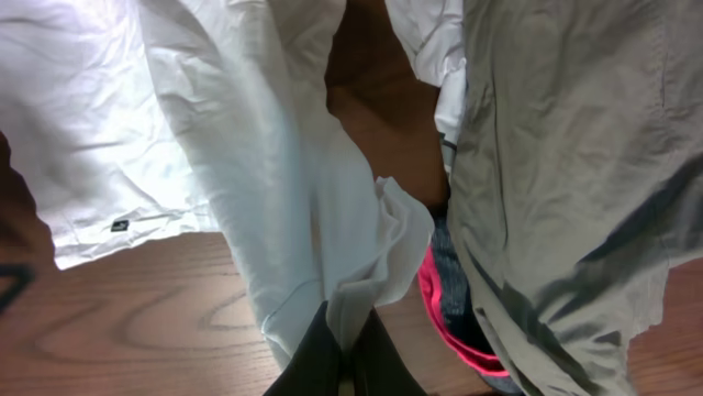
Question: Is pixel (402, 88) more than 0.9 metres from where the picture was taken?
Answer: nope

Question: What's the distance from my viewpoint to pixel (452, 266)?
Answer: 0.39 metres or so.

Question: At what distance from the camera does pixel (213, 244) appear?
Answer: About 0.39 metres from the camera.

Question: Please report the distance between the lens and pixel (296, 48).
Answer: The depth is 0.36 metres.

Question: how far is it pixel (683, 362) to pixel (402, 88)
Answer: Best guess: 0.50 metres.

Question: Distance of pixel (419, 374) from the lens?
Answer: It's about 0.43 metres away.

